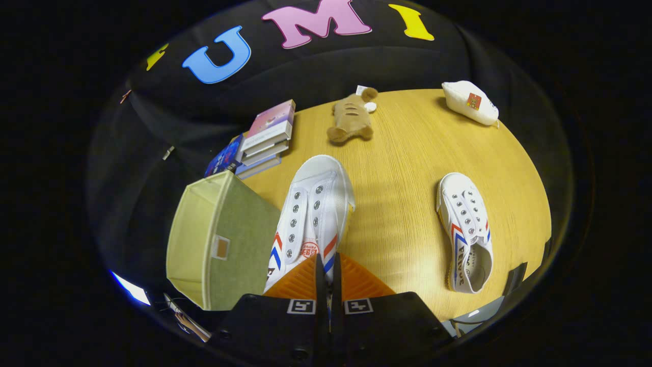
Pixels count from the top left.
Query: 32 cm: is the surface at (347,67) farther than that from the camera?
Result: Yep
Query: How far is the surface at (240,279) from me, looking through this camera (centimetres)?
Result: 20.6
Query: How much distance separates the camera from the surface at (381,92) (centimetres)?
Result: 57.4
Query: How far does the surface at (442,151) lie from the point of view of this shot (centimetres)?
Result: 30.9
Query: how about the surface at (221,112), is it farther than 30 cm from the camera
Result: Yep
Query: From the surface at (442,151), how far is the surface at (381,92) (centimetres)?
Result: 46.4
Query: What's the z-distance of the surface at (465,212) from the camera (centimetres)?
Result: 19.0
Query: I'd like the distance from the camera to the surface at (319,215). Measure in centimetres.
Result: 15.1
